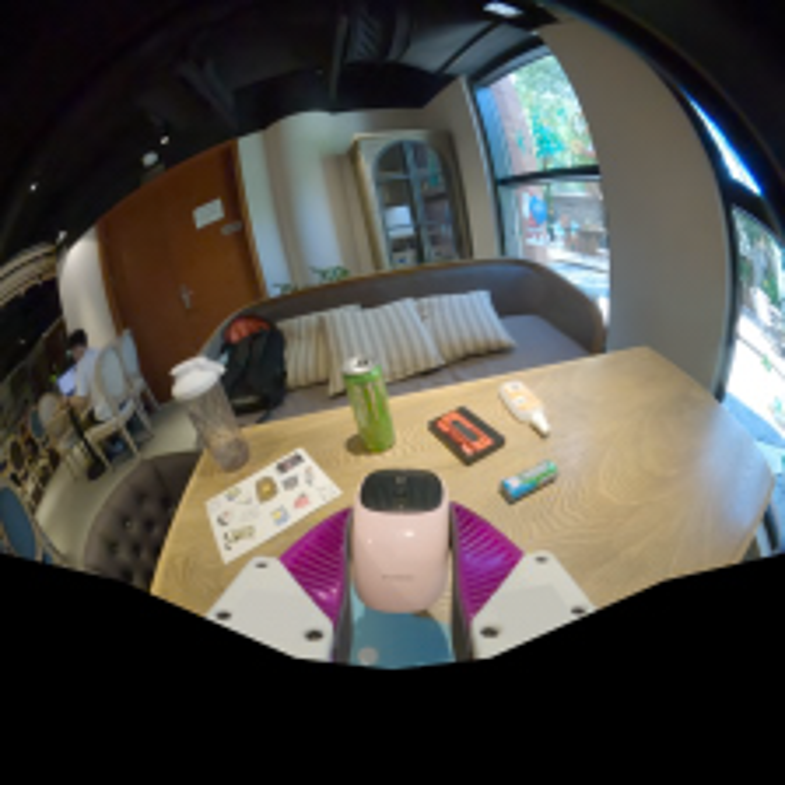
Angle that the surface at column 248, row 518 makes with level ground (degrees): 0 deg
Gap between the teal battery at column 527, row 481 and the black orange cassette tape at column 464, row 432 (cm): 6.8cm
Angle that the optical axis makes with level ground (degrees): 31 deg
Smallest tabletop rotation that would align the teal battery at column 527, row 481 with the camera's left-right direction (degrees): 17 deg
